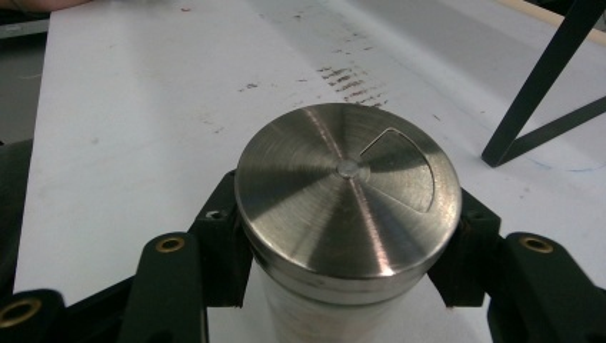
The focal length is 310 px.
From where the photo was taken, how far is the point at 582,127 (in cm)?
22.7

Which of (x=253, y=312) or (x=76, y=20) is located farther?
(x=76, y=20)

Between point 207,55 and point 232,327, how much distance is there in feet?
0.818

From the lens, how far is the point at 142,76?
27.5 centimetres

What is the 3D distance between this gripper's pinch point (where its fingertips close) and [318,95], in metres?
0.157

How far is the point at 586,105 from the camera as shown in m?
0.245

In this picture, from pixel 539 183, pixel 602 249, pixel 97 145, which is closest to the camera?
pixel 602 249

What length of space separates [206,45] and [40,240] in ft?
0.736

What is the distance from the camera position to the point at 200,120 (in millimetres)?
234

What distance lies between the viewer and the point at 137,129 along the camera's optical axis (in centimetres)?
22.8

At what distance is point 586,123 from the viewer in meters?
0.230

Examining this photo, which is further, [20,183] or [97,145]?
[20,183]

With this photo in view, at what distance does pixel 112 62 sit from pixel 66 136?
10.4cm

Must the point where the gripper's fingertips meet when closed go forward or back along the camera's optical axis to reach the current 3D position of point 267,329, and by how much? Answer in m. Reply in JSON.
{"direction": "forward", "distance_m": 0.025}

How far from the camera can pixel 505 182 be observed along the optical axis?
19.3 cm

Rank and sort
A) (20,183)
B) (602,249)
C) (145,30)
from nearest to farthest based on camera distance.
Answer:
(602,249) < (145,30) < (20,183)

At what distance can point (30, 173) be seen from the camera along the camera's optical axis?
200mm

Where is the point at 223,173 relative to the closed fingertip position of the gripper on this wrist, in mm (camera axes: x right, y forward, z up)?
(-59, 86, 5)

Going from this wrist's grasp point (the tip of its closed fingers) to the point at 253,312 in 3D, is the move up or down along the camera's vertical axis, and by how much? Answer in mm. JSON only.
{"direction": "down", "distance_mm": 59}

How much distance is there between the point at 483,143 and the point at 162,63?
28.0 cm

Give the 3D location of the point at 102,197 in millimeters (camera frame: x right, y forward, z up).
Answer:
(-121, 187, -16)

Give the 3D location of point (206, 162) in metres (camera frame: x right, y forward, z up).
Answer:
(-0.064, 0.206, 0.006)

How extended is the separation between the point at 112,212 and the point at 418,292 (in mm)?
173

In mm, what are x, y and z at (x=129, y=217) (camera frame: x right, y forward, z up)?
(-99, 178, -27)

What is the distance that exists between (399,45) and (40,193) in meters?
0.318

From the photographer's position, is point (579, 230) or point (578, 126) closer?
point (579, 230)

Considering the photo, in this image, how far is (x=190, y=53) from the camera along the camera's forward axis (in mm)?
301
